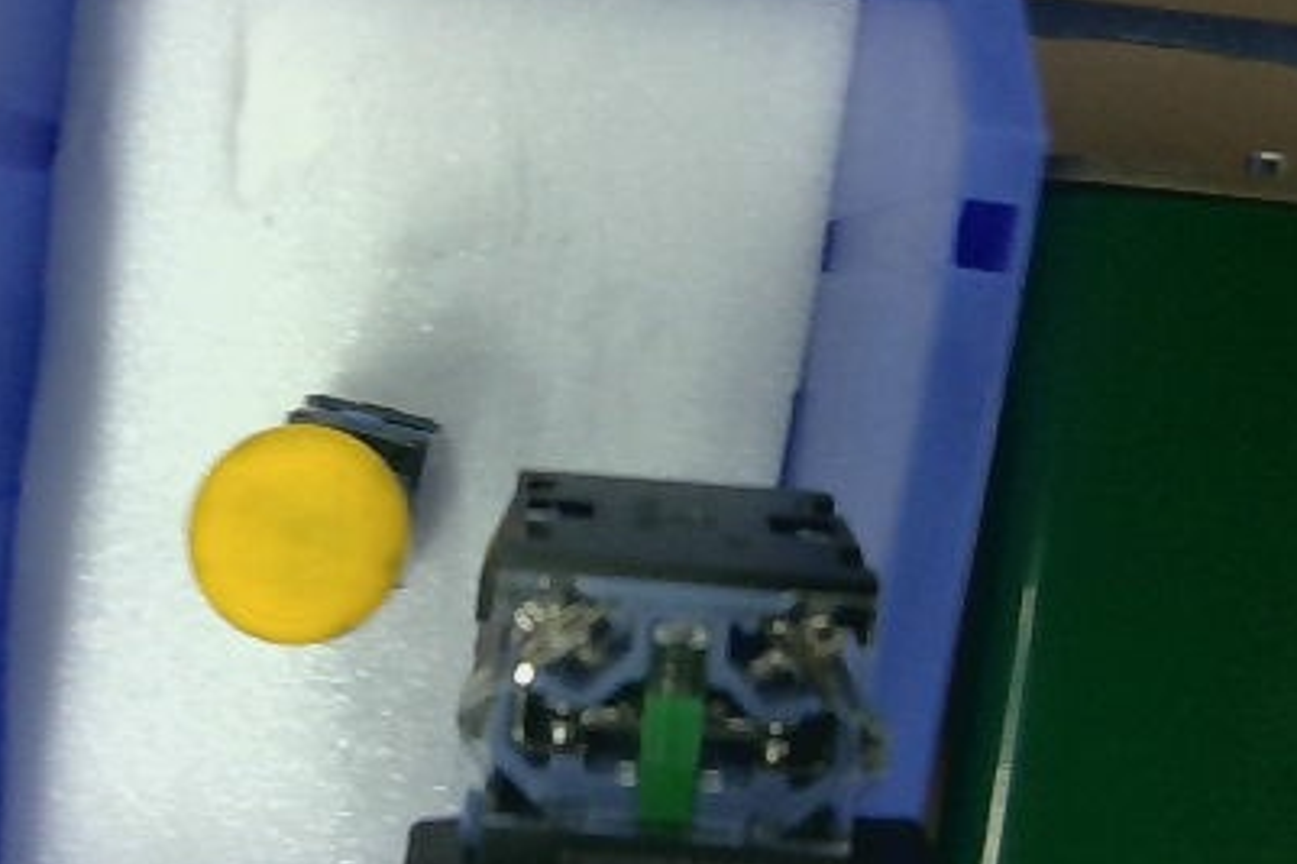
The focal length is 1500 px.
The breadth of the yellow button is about 4 cm.
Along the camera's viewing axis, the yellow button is 26 cm out.
